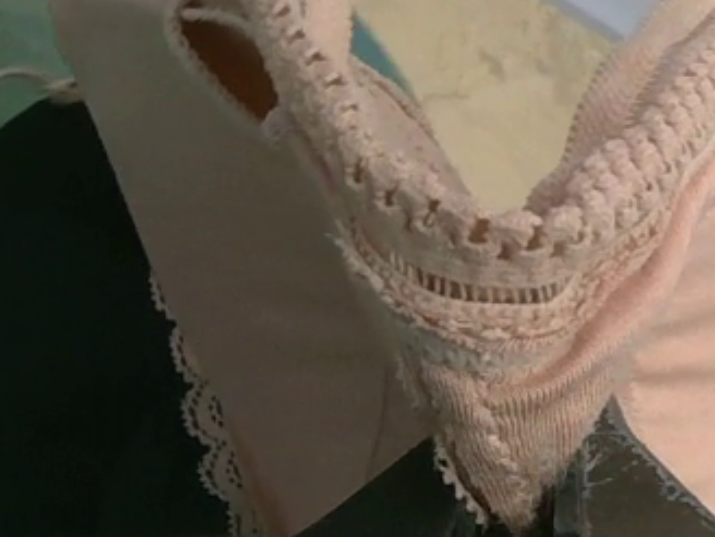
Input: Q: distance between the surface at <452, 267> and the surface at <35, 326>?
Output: The surface at <35, 326> lies at a distance from the surface at <452, 267> of about 17.4 centimeters.
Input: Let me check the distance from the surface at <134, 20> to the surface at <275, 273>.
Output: The surface at <275, 273> lies at a distance from the surface at <134, 20> of about 3.9 centimeters.
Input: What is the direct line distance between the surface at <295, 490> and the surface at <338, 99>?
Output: distance from the surface at <295, 490> to the surface at <338, 99> is roughly 5.9 centimeters
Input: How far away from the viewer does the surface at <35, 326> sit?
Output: The range from the camera to the surface at <35, 326> is 24.8 centimeters.
